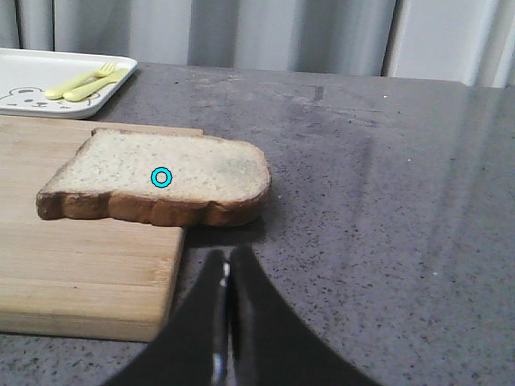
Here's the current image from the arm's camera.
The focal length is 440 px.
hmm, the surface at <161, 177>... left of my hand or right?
Left
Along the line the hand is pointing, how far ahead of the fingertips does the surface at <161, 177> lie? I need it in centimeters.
16 cm
